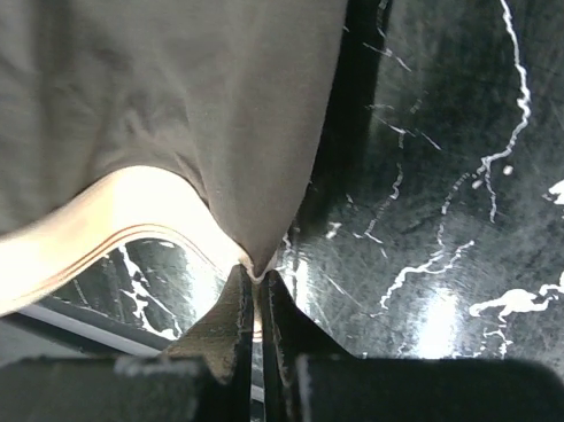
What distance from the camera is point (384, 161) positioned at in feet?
0.452

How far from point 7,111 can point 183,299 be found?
0.110m

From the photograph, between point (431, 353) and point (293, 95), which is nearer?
point (293, 95)

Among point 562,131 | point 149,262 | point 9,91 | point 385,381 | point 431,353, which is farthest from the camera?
point 149,262

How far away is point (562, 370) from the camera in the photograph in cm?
15.2

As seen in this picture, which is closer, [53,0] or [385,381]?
[385,381]

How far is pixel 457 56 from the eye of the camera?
0.381ft

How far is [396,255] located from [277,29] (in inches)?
3.22

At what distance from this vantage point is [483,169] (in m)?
0.128

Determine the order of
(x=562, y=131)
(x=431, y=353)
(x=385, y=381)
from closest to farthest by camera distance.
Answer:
(x=385, y=381)
(x=562, y=131)
(x=431, y=353)

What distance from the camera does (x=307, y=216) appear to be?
159mm

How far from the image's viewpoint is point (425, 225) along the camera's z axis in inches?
5.65

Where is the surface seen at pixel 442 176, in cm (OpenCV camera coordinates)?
(4.7, -1.0, 13.3)

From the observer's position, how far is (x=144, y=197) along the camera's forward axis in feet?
0.513

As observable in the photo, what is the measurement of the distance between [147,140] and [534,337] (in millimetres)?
142

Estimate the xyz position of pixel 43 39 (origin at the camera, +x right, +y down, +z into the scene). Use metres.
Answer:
(-0.072, -0.052, 0.134)

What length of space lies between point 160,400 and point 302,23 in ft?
0.351

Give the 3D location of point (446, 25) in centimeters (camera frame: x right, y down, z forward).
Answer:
(4.1, -4.6, 11.4)

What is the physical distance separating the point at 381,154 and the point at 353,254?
4.0 centimetres

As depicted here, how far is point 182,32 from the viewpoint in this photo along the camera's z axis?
0.128m

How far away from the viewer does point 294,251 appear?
170 millimetres

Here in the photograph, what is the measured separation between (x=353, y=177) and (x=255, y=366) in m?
0.077

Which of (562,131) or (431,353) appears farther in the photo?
(431,353)
